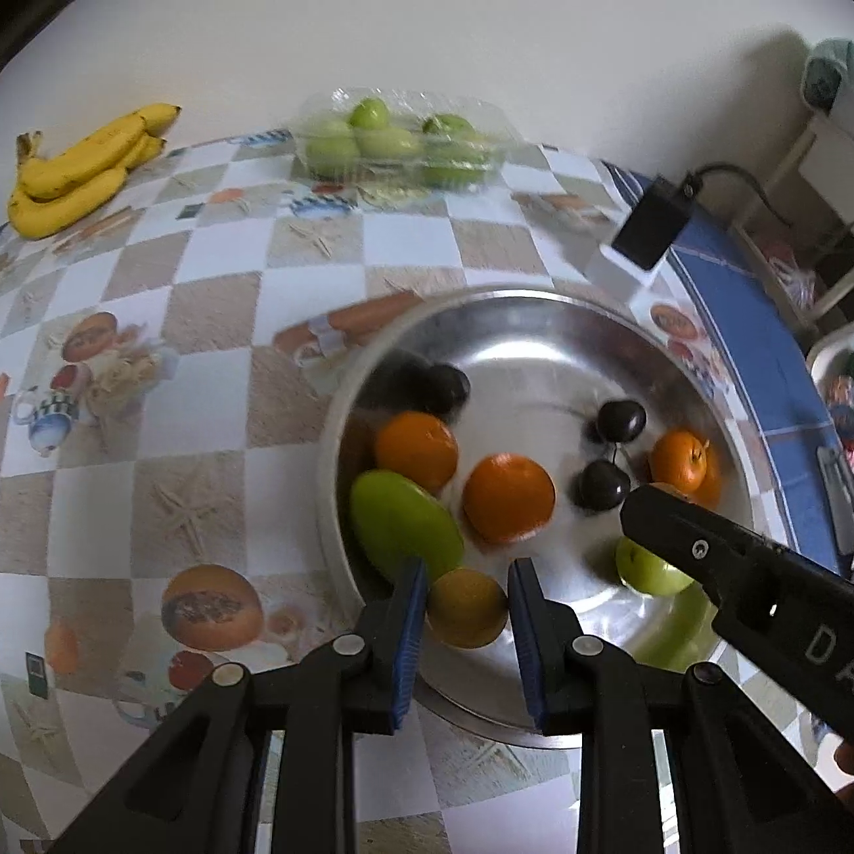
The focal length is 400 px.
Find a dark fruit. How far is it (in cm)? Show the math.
Position in the image: (603, 485)
Endpoints: (585, 508), (617, 467)
Size in the image = sqrt((617 - 585)^2 + (508 - 467)^2) = 52 px
Real size: about 2.7 cm
Distance = focal length * real size / size in the image = 400 * 2.7 / 52 = 20.8 cm
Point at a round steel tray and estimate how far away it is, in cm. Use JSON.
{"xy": [540, 357], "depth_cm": 23.2}
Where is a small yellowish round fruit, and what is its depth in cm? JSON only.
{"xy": [468, 600], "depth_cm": 11.5}
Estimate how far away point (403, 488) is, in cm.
15.0
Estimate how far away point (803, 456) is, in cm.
28.0
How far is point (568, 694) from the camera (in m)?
0.070
